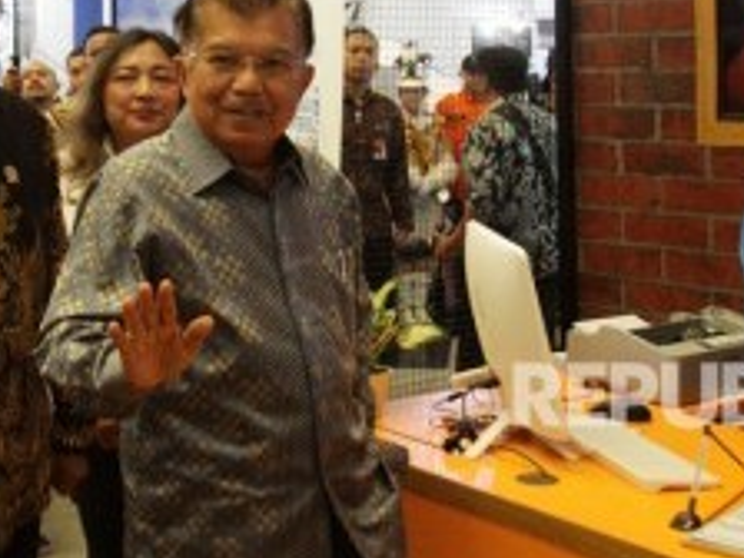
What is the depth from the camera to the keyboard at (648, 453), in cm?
224.2
